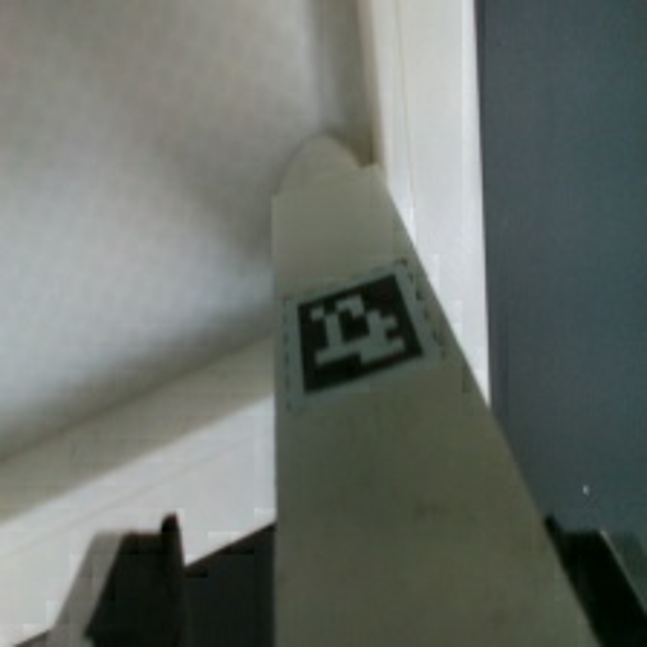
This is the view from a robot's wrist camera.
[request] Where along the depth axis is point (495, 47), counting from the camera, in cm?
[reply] Maybe 15.6 cm.
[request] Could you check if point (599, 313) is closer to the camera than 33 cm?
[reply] Yep
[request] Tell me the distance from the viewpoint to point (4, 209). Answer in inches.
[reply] Estimated at 5.7 in.
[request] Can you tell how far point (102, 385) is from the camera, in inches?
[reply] Roughly 6.4 in from the viewpoint.
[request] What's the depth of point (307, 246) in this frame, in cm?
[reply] Around 10.9 cm.
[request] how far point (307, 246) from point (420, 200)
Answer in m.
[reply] I'd say 0.043 m.
